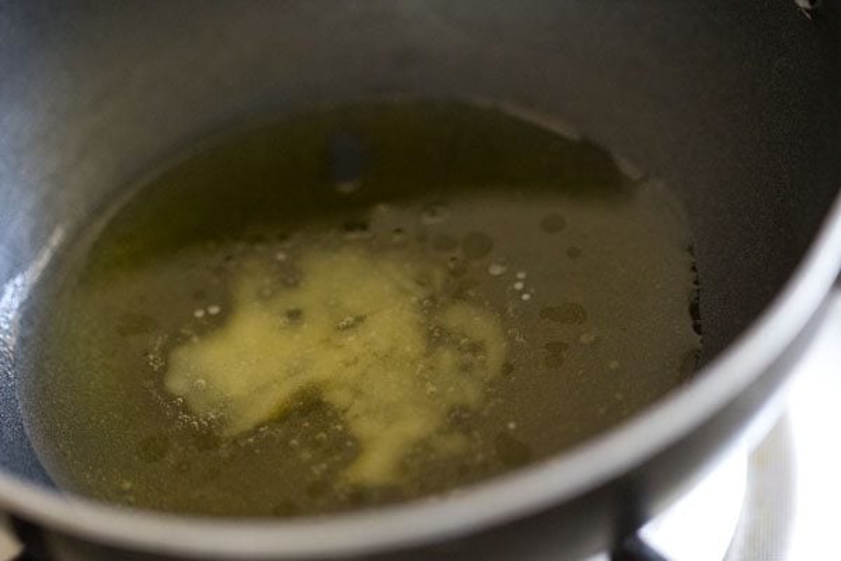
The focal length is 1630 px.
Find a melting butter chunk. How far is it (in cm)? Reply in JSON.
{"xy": [345, 355], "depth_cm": 33.9}
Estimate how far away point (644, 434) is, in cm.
23.7
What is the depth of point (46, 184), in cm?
37.2
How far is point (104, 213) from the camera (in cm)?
37.7
